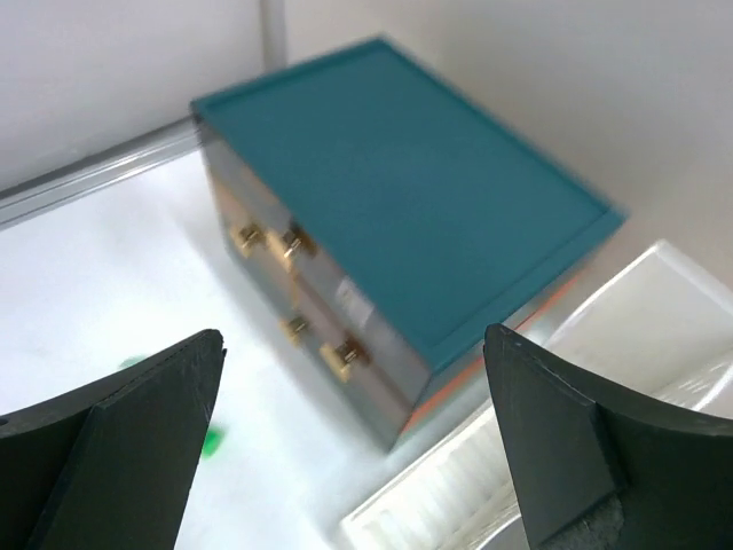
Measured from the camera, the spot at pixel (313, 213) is 348 millimeters away.
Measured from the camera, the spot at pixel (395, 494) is 452 millimeters away.
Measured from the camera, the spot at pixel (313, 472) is 460 millimeters away.
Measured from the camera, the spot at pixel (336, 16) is 630 millimeters away.
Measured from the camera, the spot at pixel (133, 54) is 696 millimeters away.
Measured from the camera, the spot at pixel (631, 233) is 441 millimeters away.
